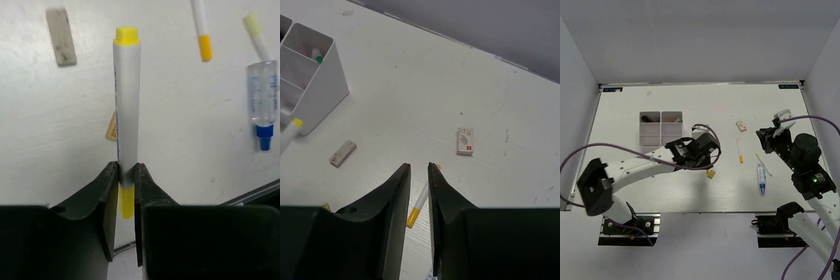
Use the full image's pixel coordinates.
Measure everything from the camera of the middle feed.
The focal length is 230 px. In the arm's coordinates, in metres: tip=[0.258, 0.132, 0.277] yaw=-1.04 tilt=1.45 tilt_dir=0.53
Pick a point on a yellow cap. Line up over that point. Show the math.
Yellow cap: at (413, 217)
Going straight down, the gripper lands at: (416, 239)
Offset right in the picture ≈ -0.005 m
Offset up in the picture ≈ 0.033 m
Picture right, in the arm's axes = (cos(yaw), sin(yaw)) = (cos(-1.04), sin(-1.04)) = (0.506, -0.862)
Picture up, in the arm's axes = (-sin(yaw), cos(yaw)) = (0.862, 0.506)
Move = offset right × picture right + offset up × picture up = -0.005 × (0.506, -0.862) + 0.033 × (0.862, 0.506) = (0.026, 0.021) m
Goal = tip + move = (0.258, 0.132) + (0.026, 0.021) = (0.284, 0.153) m
Length of the move = √(0.026² + 0.021²) = 0.033 m
Lined up already (within 0.02 m)? 0.033 ≥ 0.02, so no
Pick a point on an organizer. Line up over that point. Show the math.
Organizer: at (306, 102)
Going straight down, the gripper lands at: (416, 239)
Offset right in the picture ≈ -0.207 m
Offset up in the picture ≈ 0.214 m
Picture right, in the arm's axes = (cos(yaw), sin(yaw)) = (cos(-1.04), sin(-1.04)) = (0.506, -0.862)
Picture up, in the arm's axes = (-sin(yaw), cos(yaw)) = (0.862, 0.506)
Move = offset right × picture right + offset up × picture up = -0.207 × (0.506, -0.862) + 0.214 × (0.862, 0.506) = (0.080, 0.287) m
Goal = tip + move = (0.258, 0.132) + (0.080, 0.287) = (0.338, 0.419) m
Length of the move = √(0.080² + 0.287²) = 0.298 m
Lined up already (within 0.02 m)? 0.298 ≥ 0.02, so no
